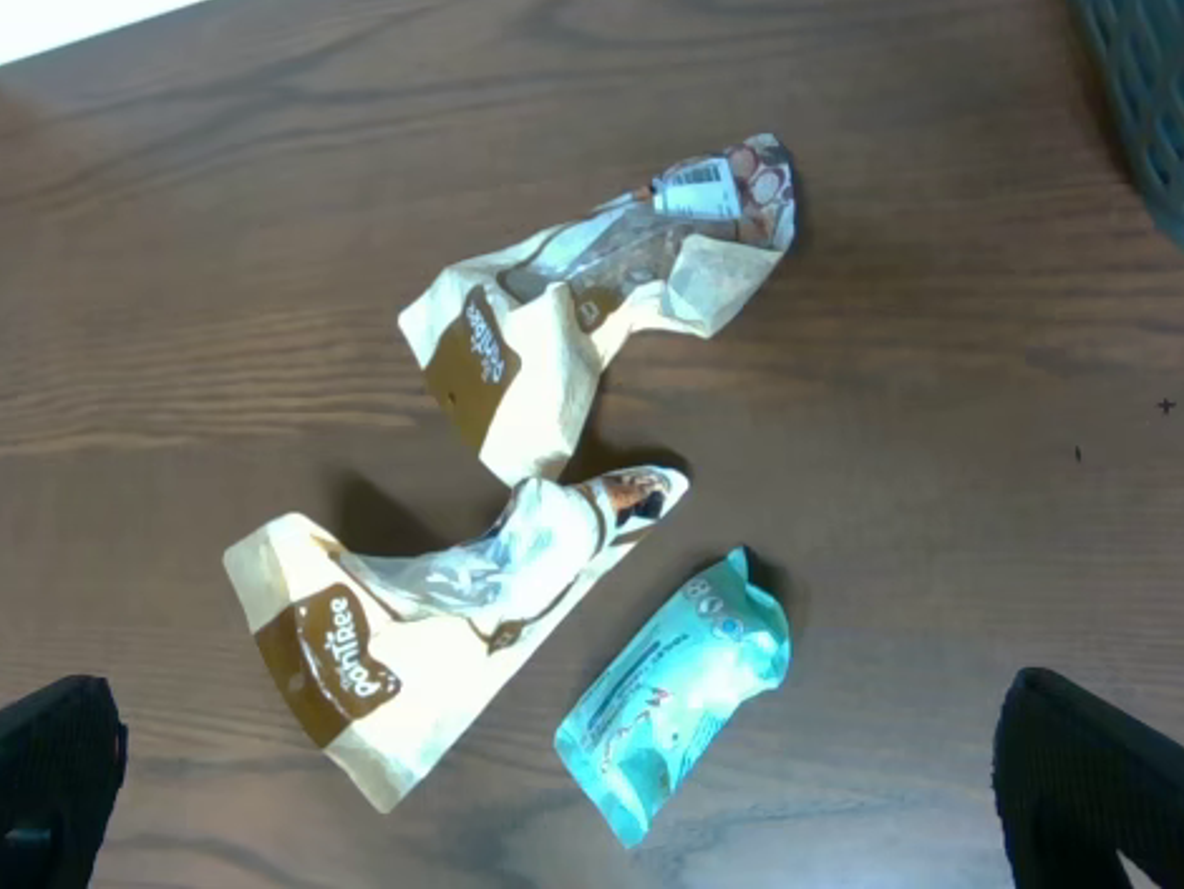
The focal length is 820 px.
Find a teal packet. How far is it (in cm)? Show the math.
Location: (706, 658)
Edges: (588, 794), (766, 593)
Apparent size = sqrt((766 - 588)^2 + (794 - 593)^2) = 268 px
Actual size ≈ 11.6 cm
Depth = focal length * actual size / apparent size = 820 * 11.6 / 268 = 35.5 cm
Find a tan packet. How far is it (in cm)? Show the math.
Location: (520, 323)
Edges: (450, 416), (767, 135)
Apparent size = sqrt((767 - 450)^2 + (416 - 135)^2) = 424 px
Actual size ≈ 22.0 cm
Depth = focal length * actual size / apparent size = 820 * 22.0 / 424 = 42.5 cm
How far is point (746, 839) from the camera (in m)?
0.355
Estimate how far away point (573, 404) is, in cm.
39.5
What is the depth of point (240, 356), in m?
0.523
